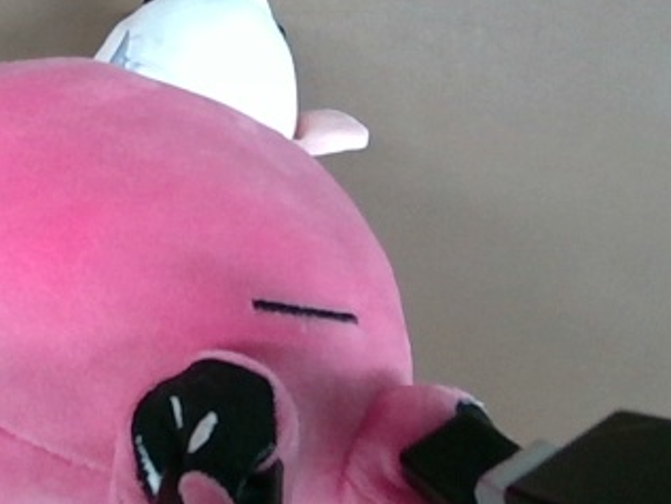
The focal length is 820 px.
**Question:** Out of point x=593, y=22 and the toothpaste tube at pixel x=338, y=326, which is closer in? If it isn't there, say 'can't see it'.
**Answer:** can't see it

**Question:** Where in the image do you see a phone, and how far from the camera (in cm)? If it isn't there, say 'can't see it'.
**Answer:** can't see it

